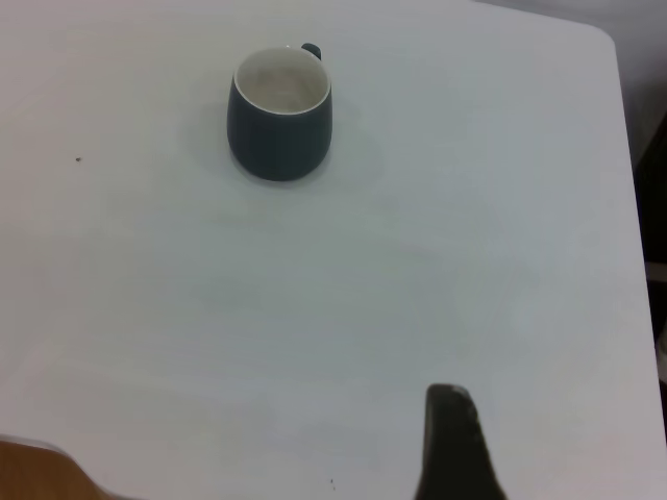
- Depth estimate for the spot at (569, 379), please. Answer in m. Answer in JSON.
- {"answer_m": 0.498}
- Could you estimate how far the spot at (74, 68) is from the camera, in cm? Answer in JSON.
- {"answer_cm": 60.4}
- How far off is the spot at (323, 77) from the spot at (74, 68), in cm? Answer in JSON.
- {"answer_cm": 24.3}
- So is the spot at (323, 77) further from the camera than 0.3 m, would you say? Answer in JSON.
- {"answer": true}
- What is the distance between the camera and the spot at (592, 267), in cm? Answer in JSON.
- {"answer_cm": 55.2}
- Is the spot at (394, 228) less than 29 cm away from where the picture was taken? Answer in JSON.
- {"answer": false}
